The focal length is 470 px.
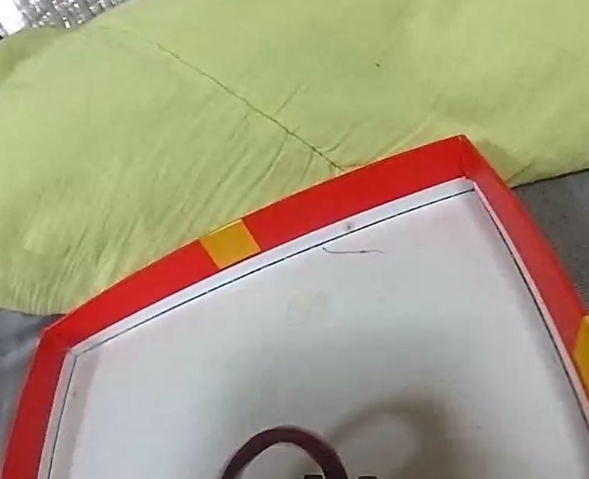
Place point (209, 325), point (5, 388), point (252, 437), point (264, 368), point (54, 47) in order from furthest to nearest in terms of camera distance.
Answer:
point (5, 388)
point (54, 47)
point (209, 325)
point (264, 368)
point (252, 437)

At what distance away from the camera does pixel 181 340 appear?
231 mm

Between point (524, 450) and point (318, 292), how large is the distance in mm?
114

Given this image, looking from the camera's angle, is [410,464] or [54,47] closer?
[410,464]

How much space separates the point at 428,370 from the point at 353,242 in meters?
0.08

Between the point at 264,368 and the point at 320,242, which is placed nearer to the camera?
the point at 264,368

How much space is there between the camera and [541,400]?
4.94 inches

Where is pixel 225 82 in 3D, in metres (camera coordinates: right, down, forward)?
(-0.035, -0.080, 0.228)

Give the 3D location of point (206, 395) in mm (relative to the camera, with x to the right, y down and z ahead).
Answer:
(-39, 67, 195)

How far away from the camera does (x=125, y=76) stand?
235mm

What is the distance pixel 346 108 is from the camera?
22.4 centimetres

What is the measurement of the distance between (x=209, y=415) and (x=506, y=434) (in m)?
0.12

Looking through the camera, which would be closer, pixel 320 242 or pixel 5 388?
pixel 320 242

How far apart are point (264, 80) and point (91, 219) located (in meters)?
0.13

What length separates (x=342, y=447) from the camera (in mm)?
146

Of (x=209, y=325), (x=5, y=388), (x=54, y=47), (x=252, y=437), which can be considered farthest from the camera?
(x=5, y=388)

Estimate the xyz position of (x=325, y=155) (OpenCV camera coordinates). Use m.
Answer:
(0.015, -0.042, 0.232)

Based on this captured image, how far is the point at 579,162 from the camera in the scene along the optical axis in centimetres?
19.6

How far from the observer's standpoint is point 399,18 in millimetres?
210

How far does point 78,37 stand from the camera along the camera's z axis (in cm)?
26.6

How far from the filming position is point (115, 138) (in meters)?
0.24

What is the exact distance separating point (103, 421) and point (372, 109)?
207mm

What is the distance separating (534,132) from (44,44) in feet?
1.40
